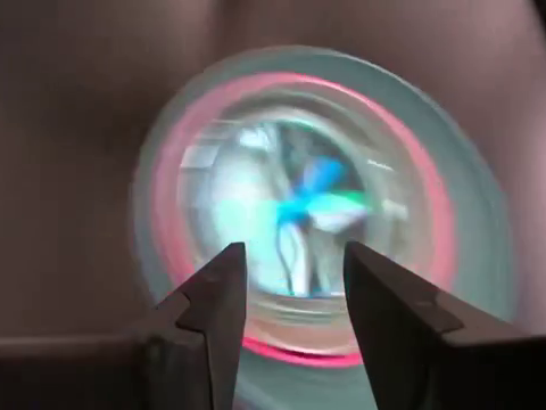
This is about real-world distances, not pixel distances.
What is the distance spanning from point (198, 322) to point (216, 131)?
0.689 feet

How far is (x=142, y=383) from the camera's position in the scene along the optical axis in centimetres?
3.5

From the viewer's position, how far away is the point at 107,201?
0.771 ft

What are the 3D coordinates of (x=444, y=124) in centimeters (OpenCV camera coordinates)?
(13.5, -6.3, 29.7)

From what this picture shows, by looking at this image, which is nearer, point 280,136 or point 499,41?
point 280,136

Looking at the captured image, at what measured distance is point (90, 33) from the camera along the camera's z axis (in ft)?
0.892

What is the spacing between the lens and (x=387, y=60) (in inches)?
13.87

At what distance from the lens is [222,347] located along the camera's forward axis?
71 millimetres

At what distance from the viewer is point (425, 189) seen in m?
0.287

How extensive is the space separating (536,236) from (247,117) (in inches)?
10.79

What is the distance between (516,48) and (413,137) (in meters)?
0.232

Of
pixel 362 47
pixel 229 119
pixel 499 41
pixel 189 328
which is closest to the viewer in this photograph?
pixel 189 328

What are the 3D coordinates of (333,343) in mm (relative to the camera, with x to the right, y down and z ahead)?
(34, 79, 211)

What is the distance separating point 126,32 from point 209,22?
0.069m

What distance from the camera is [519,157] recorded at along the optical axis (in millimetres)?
360

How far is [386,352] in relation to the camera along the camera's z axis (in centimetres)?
7.9

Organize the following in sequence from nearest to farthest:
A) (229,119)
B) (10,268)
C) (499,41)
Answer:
(10,268), (229,119), (499,41)

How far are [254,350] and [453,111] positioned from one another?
29.1cm

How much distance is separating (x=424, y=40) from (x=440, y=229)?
8.37 inches

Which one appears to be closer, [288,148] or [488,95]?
[288,148]

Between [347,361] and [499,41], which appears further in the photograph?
[499,41]

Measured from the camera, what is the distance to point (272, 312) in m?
0.216

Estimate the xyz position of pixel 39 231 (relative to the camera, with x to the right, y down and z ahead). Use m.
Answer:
(-0.142, 0.016, 0.217)
